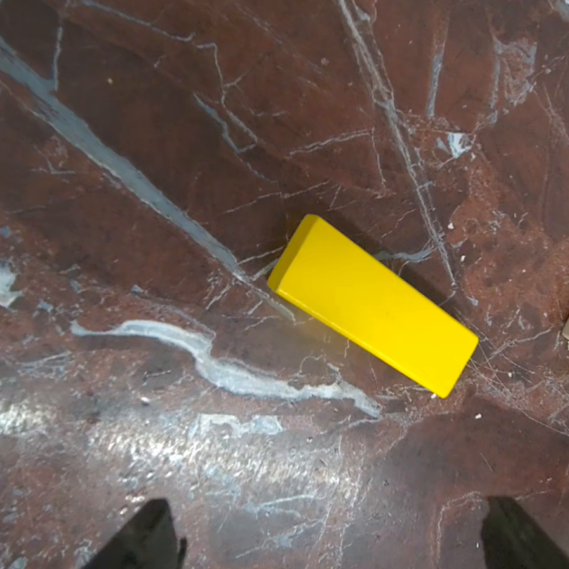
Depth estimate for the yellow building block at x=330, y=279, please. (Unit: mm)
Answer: 157 millimeters.
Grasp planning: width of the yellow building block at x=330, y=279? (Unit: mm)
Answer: 29 millimeters.
